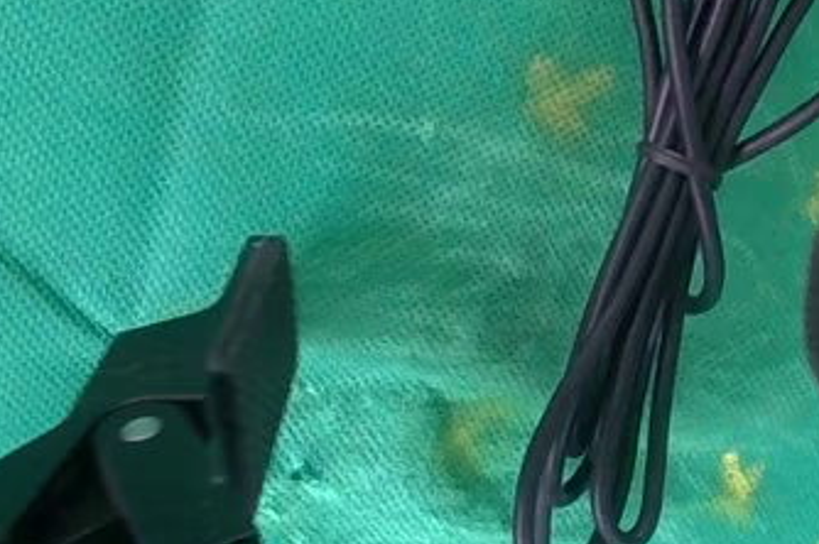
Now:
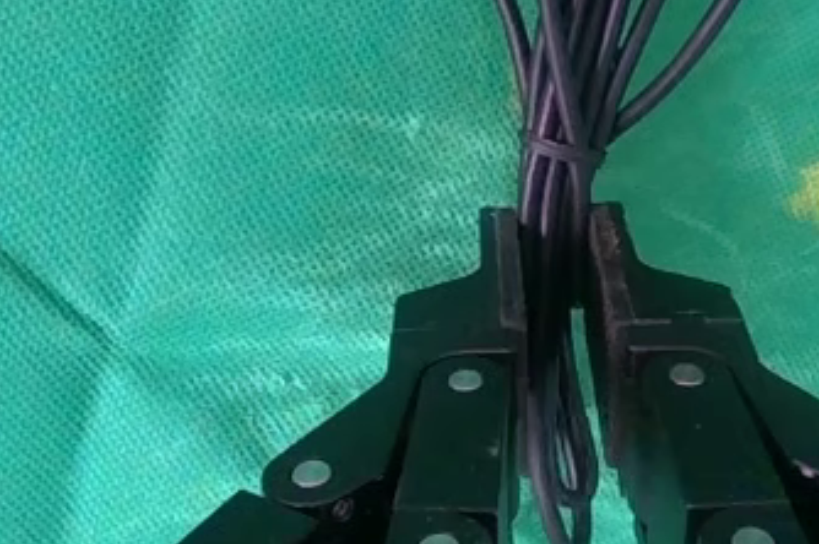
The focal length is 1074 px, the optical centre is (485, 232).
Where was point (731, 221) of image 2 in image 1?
[748, 226]
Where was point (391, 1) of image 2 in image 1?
[405, 3]
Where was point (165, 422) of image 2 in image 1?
hidden
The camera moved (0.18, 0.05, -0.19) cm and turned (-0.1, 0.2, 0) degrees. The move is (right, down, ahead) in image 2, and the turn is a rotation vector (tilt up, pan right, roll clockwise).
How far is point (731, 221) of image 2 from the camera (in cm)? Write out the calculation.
Match in image 1: (748, 226)
Lens distortion: small
With the camera's turn undone = (748, 226) rotated by (0.1, -0.2, 0) degrees = (744, 224)
Disparity in x = 744 − 731 = 13 px
Pixels from centre = 744 − 485 = 259 px
Depth = (focal length × move right − pixels from centre × move ahead) / disparity = (1074 × 0.18 − 259 × (-0.19)) / 13 = (193.32 − (-49.21)) / 13 = 242.53 / 13 = 18.7 cm
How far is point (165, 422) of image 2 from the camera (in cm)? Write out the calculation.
Match in image 1: hidden, so can't triangulate
Depth by eye ≈ 17.3 cm
